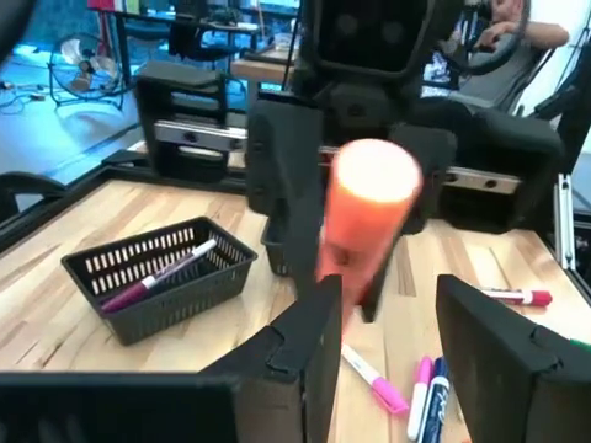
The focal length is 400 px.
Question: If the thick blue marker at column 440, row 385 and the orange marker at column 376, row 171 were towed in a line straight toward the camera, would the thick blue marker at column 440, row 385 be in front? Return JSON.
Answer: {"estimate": "no"}

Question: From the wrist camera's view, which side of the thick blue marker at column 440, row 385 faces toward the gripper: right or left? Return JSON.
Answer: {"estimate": "left"}

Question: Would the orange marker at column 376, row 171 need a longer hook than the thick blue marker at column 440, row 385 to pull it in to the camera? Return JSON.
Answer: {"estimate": "no"}

